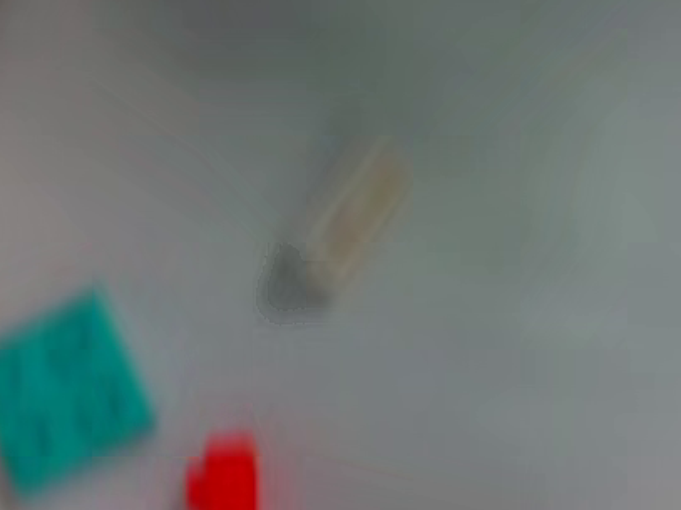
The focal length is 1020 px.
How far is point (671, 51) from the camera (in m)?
0.276
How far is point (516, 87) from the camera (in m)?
0.271
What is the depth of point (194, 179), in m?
0.259
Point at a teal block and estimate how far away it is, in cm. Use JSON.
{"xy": [59, 388], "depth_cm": 23.1}
